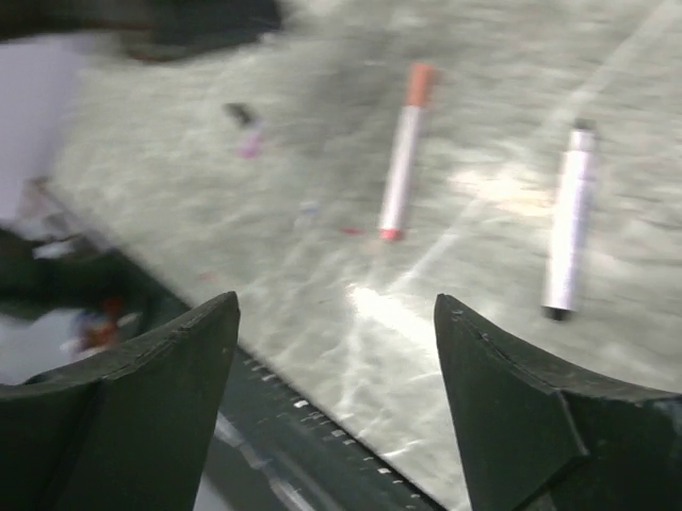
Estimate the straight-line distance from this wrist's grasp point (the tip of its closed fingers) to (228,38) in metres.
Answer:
0.142

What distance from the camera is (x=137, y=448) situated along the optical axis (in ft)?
0.269

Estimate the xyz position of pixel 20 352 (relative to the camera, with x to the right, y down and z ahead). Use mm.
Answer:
(-481, 146, 606)

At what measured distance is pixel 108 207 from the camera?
513mm

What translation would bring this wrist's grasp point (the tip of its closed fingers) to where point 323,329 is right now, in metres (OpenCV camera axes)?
(-0.014, 0.039, 0.167)

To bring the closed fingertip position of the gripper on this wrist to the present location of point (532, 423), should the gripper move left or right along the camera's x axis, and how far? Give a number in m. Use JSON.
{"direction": "right", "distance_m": 0.037}

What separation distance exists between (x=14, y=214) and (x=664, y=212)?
32.22 inches

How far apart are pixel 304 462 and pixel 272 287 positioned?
0.447 feet

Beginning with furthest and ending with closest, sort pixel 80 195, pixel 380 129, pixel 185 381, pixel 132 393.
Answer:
pixel 80 195 > pixel 380 129 > pixel 185 381 > pixel 132 393

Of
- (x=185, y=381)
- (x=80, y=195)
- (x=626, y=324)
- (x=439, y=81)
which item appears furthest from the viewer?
(x=80, y=195)

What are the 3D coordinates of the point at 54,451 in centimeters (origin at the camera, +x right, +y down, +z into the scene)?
(-4.3, 2.9, 6.0)

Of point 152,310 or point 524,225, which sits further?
point 152,310

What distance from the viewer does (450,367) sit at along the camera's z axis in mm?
128

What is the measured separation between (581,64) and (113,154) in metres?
0.513

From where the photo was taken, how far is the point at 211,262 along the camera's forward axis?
39.5 centimetres

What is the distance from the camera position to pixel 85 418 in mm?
66

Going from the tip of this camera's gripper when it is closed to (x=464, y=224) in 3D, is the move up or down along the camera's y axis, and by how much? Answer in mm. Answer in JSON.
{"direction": "up", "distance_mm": 37}

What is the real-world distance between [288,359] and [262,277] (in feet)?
0.238

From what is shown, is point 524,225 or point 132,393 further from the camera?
point 524,225

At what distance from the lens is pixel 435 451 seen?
260 mm

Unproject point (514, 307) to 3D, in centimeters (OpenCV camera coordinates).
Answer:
(9.6, 3.1, 24.3)

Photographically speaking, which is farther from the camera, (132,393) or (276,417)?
(276,417)

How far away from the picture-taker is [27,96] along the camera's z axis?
594 mm

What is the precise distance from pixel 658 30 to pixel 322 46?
231mm

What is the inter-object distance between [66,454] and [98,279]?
464mm

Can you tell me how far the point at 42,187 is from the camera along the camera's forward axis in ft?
2.056

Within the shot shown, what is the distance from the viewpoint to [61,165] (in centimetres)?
60.0
